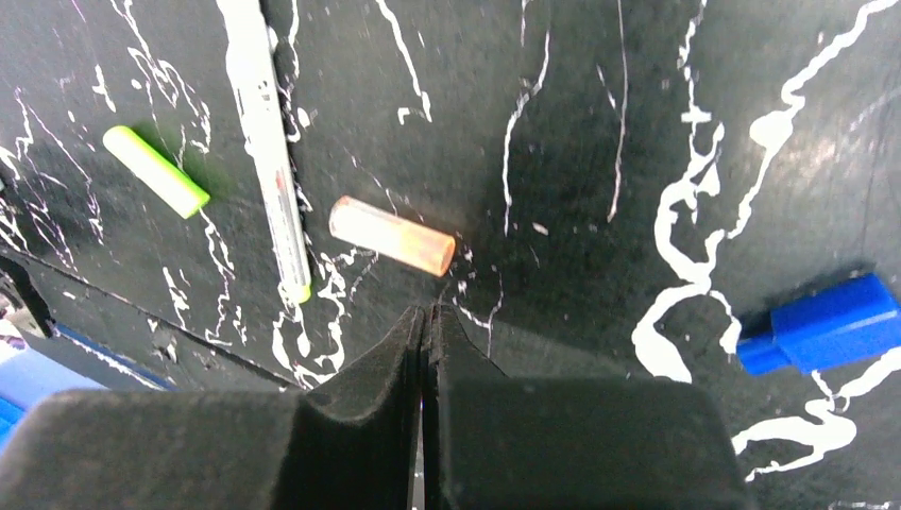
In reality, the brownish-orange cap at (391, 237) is 1.3 cm wide.
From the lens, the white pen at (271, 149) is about 14.4 cm away.
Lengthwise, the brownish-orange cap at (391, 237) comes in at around 4.2 cm.
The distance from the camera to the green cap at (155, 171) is 17.2 cm.
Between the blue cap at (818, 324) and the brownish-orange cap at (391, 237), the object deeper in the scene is the brownish-orange cap.
